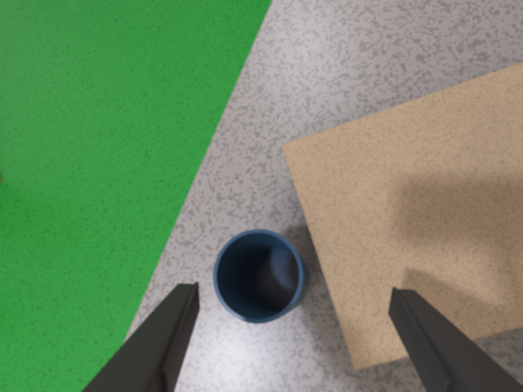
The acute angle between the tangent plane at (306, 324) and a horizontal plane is 0 degrees.
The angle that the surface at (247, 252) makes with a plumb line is 1 degree.
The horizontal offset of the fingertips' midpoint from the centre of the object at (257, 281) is 2.3 cm.
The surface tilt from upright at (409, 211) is 90 degrees.
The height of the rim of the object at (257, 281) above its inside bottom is 5.8 cm.
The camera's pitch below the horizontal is 70 degrees.
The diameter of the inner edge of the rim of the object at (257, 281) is 4.1 cm.
